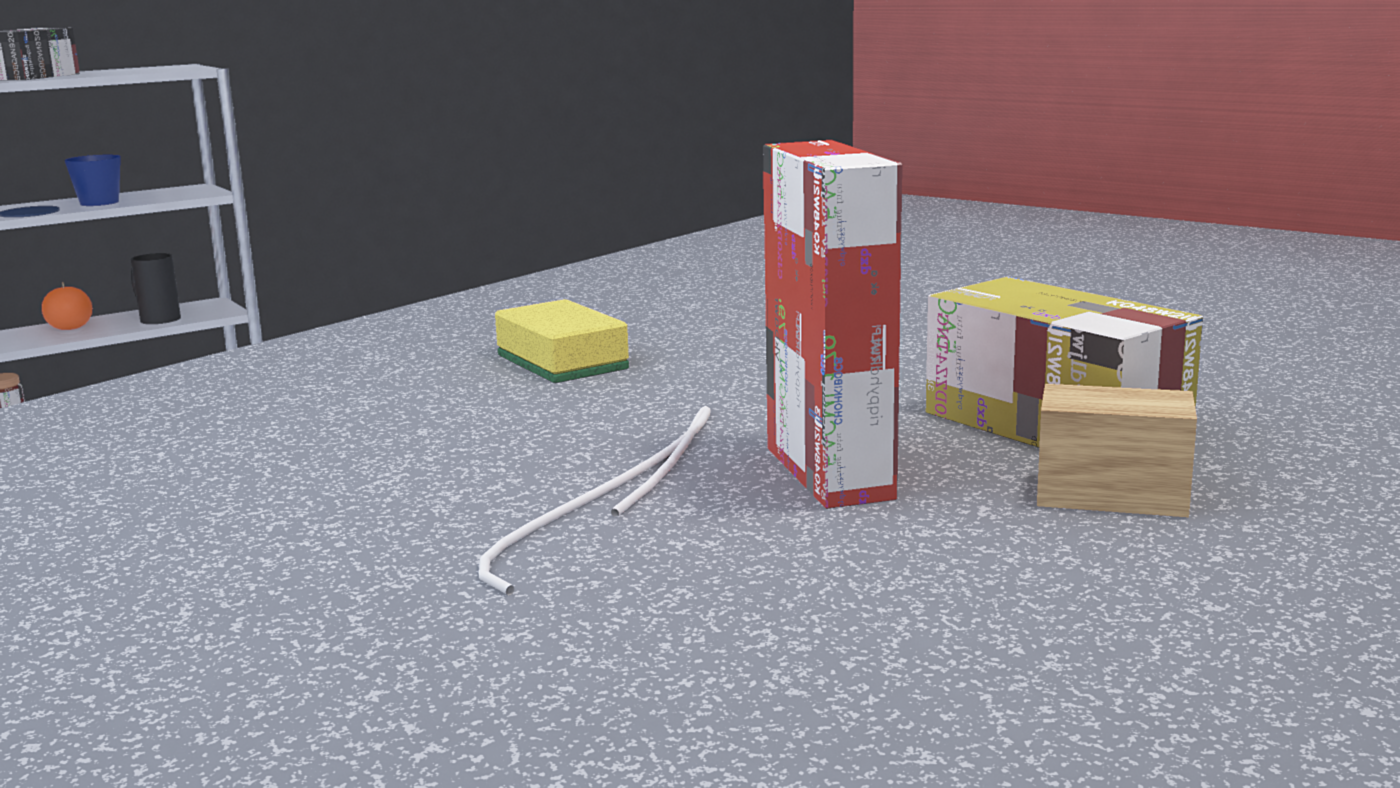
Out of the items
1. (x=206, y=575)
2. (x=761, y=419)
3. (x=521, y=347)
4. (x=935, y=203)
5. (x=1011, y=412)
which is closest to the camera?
(x=206, y=575)

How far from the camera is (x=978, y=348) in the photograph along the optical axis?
79.8cm

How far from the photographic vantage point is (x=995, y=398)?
31.32 inches

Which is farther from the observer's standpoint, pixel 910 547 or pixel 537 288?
pixel 537 288

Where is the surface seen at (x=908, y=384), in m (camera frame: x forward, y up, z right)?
(0.899, 0.006, 0.133)

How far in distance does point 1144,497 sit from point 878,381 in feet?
0.459

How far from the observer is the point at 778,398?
2.485 ft

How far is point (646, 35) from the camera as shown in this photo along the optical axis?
4.349 meters

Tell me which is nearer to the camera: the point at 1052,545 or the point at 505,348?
the point at 1052,545

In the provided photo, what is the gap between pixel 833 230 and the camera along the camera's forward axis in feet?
2.165

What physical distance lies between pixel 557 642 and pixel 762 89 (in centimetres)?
422.4

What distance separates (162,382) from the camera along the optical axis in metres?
0.951

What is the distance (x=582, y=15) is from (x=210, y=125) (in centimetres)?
115.3

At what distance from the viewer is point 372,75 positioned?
3.895 metres

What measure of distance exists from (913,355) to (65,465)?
537 mm

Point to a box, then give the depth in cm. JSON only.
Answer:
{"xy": [1046, 343], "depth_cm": 75.8}

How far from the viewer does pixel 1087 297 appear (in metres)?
0.803

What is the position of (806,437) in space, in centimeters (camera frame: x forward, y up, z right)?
(71.8, -2.2, 5.4)
